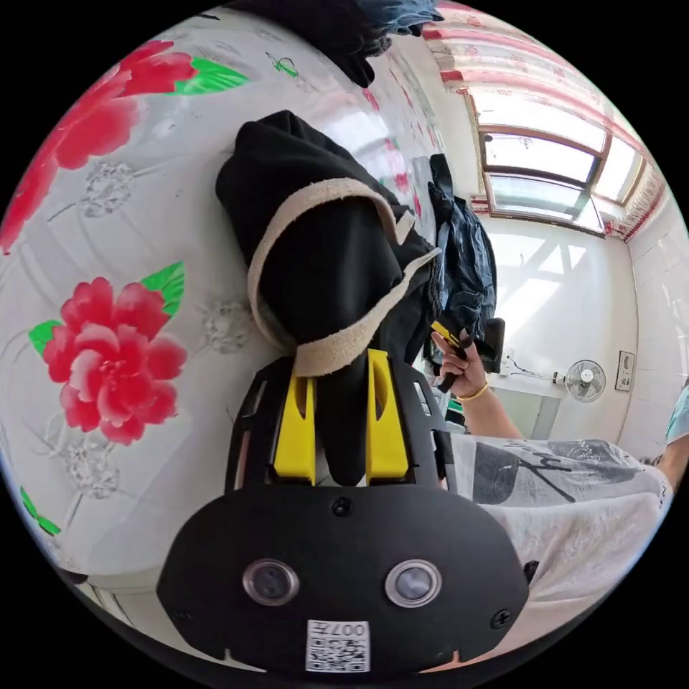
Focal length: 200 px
> the depth at the point at x=316, y=275 (mm)?
Maybe 78 mm.
> What distance is the point at x=342, y=346 from the camera at (mm)?
Somewhere near 81 mm.
> What is the depth value of the point at x=324, y=273 (mm)?
Its depth is about 78 mm.
> how far apart the point at x=342, y=346 and the point at x=324, y=273
(in mm)
Approximately 31 mm.
